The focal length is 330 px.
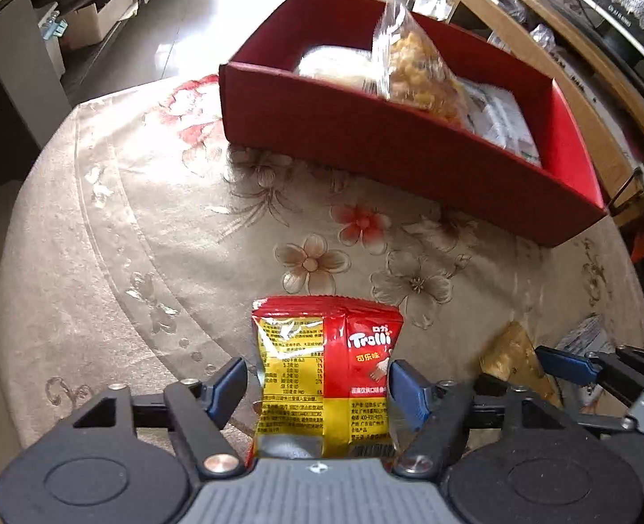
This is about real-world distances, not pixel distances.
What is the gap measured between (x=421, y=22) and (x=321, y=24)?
9.7 cm

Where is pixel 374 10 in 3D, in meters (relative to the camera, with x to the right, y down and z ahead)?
(0.050, -0.240, 0.245)

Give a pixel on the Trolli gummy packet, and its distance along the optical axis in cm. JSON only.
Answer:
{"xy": [328, 380], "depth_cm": 13.0}

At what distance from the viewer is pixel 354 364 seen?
13.3 centimetres

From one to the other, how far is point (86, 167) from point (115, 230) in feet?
0.22

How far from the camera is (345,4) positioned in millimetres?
245

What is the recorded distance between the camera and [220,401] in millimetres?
100

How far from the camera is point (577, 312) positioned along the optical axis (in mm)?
220

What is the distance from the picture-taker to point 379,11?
24.5 cm

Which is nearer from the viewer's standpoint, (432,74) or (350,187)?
(432,74)

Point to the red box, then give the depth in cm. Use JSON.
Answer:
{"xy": [404, 157], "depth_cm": 19.6}

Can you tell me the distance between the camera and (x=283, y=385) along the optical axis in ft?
0.43

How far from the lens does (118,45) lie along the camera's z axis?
25.74 inches

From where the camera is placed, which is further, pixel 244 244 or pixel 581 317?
pixel 581 317

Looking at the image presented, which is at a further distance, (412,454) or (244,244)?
(244,244)

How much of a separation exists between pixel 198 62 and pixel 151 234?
687mm

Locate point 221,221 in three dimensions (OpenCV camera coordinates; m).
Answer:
(-0.061, -0.025, 0.193)

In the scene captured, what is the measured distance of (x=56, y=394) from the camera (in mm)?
135

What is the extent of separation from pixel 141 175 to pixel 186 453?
192 millimetres
